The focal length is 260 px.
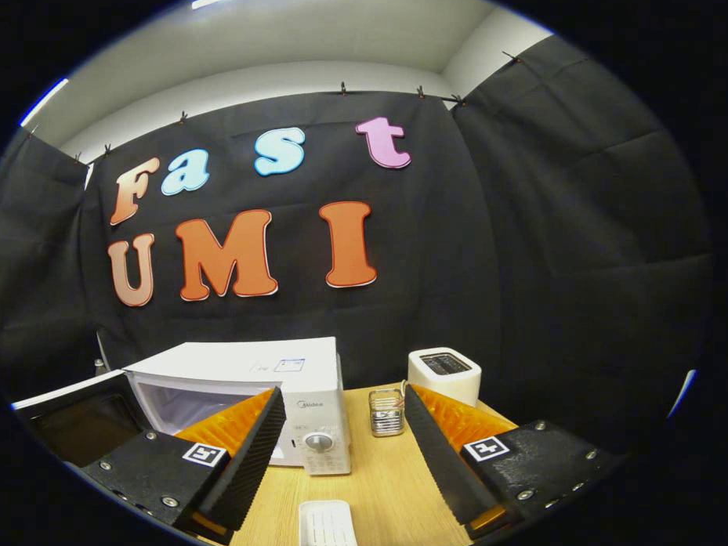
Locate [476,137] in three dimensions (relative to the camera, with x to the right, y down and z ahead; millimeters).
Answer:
(501, -656, 848)

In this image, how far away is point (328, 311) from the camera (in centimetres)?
72.6

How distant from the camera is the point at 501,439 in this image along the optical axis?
6.4cm

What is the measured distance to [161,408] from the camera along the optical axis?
11.62 inches

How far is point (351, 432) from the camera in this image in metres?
0.43

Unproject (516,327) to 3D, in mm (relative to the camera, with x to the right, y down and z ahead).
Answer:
(555, 213, 760)

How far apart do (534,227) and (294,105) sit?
1.01 meters

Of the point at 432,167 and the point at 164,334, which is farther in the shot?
the point at 432,167

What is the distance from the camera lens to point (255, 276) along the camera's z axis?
2.261ft

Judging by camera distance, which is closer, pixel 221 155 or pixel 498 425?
pixel 498 425

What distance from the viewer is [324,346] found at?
46.9 centimetres

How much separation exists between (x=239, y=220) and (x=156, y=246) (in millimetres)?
329

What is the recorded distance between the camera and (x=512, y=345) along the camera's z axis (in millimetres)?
770

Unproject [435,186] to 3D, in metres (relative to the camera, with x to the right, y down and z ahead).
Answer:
(0.259, -0.349, 0.817)

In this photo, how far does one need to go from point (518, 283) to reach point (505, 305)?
0.11 m

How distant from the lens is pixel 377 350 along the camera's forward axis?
2.441 feet

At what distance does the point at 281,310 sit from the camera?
27.76 inches

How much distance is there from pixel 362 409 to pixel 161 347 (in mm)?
699

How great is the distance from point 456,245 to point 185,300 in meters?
0.92

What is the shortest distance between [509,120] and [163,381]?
4.278 feet
